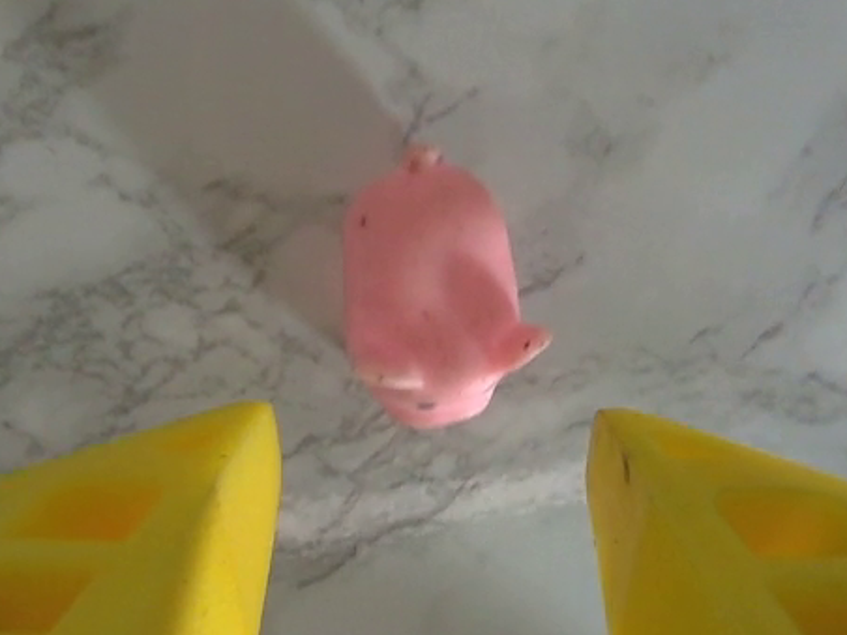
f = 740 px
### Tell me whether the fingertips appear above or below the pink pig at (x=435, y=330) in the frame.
below

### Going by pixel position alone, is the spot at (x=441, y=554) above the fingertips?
no

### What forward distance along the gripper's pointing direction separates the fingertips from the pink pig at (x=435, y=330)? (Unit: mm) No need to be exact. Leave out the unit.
26

